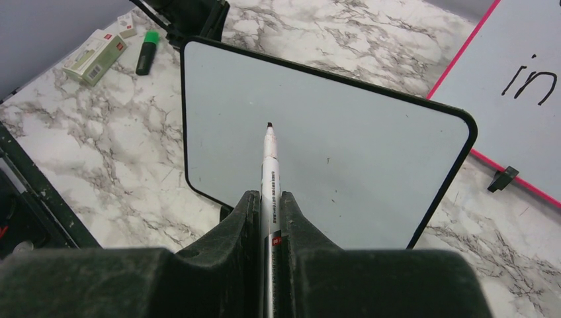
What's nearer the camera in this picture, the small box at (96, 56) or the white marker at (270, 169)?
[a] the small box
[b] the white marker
b
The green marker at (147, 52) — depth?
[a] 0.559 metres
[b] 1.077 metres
a
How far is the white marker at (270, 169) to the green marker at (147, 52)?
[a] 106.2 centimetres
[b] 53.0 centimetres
b
